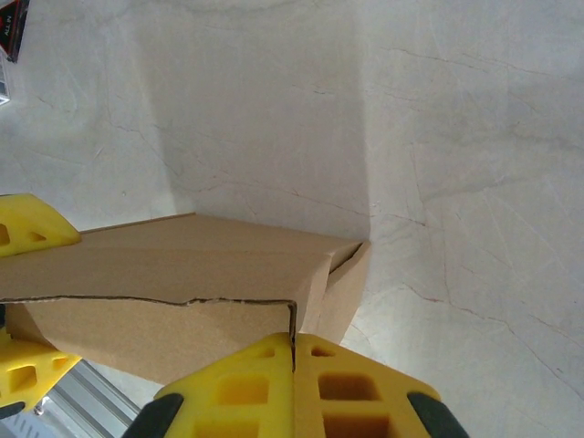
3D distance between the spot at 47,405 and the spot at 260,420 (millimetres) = 443
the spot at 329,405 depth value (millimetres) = 60
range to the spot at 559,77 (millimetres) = 224
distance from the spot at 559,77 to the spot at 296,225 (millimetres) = 200
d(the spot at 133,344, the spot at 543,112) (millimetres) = 270
